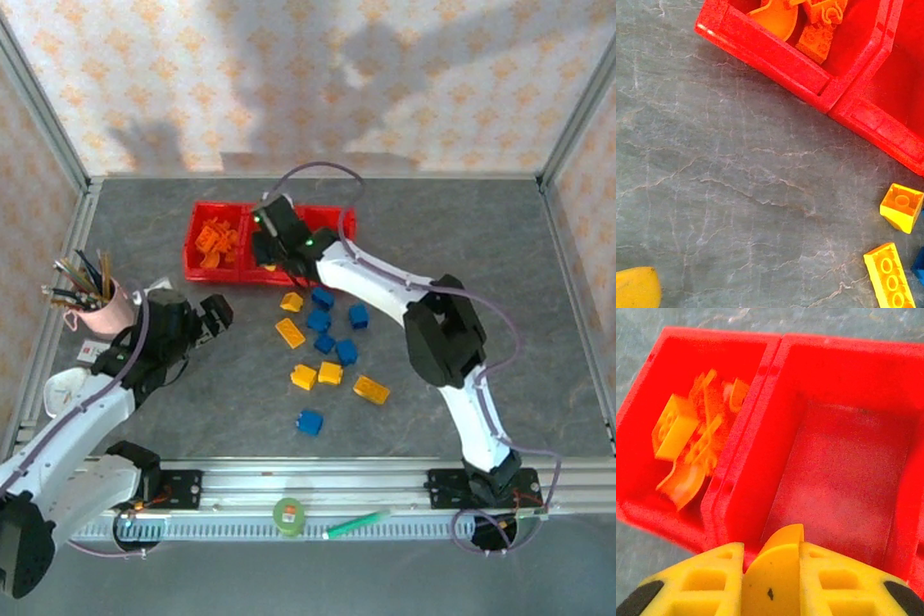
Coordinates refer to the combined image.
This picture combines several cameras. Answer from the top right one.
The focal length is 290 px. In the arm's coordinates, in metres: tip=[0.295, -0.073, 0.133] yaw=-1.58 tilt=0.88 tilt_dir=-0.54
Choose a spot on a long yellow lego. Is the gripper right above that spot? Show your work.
Long yellow lego: pixel (891, 283)
Spot straight below the gripper: (705, 268)
Offset right in the picture: about 0.163 m
Offset up in the picture: about -0.016 m
Picture right, in the arm's axes = (cos(yaw), sin(yaw)) = (cos(-1.58), sin(-1.58)) = (-0.009, -1.000)
Picture up, in the arm's axes = (-sin(yaw), cos(yaw)) = (1.000, -0.009)
Move = offset right * picture right + offset up * picture up = 0.163 * (-0.009, -1.000) + (-0.016) * (1.000, -0.009) = (-0.017, -0.163) m
New position = tip + move = (0.295, -0.073) + (-0.017, -0.163) = (0.278, -0.236) m
Distance to move = sqrt((-0.017)^2 + (-0.163)^2) = 0.164 m
Lined up (within 0.02 m)? 0.164 >= 0.02, so no
